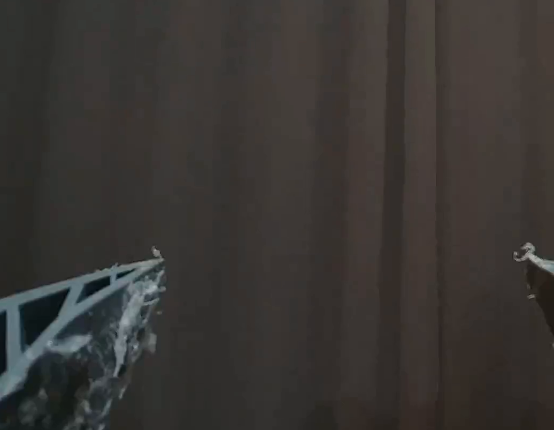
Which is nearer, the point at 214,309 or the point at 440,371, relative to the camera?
the point at 440,371

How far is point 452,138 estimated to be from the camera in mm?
966

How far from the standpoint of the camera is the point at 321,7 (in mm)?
1011

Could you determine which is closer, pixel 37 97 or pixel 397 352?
pixel 397 352

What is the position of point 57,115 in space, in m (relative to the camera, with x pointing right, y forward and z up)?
(-0.450, 1.070, 0.194)

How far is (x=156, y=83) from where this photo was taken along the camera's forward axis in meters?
1.04

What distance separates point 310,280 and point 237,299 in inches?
5.69

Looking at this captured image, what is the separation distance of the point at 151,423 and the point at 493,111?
2.936ft

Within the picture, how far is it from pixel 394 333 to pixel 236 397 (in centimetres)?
32.9

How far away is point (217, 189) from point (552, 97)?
0.70 meters

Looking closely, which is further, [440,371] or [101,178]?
[101,178]

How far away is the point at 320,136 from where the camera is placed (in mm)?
1025

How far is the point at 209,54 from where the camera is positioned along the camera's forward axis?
3.374ft

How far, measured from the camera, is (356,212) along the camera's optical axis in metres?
0.99

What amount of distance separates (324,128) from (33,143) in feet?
1.96

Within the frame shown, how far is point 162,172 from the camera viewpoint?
1.03 m

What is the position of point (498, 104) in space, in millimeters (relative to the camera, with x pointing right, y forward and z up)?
(434, 966, 209)

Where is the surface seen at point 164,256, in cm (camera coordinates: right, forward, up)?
(-21.5, 103.7, -8.1)

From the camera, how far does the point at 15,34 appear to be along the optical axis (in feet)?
3.60

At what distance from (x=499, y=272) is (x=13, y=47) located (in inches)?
43.51

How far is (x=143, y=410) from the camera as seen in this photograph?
1056mm
